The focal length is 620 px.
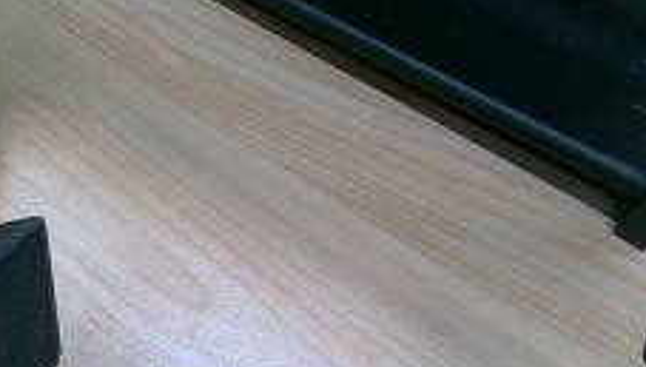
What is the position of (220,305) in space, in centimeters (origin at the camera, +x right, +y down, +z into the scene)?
(-2.9, 3.4, 17.2)

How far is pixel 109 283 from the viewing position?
0.169 metres

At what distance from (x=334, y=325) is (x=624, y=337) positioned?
9.4 centimetres

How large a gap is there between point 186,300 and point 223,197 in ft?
0.132

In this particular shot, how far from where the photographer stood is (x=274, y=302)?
176mm

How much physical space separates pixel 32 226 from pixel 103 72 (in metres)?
0.155

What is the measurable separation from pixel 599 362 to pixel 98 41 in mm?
207

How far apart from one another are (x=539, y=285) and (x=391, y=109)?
88 mm

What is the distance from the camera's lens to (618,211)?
23.1 centimetres

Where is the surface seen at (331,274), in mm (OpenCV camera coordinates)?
(2, 28, 188)

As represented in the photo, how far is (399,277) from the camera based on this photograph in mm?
193

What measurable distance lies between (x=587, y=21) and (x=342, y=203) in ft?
0.586

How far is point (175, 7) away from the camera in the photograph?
260mm

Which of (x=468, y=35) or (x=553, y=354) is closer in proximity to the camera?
(x=553, y=354)

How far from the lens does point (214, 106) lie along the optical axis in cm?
22.6

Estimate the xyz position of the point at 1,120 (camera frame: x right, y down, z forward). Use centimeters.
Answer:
(-10.6, -2.1, 19.9)

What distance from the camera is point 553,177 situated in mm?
237

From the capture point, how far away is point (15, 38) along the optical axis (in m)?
0.227

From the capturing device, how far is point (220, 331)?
16.7cm

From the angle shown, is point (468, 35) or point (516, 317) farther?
point (468, 35)
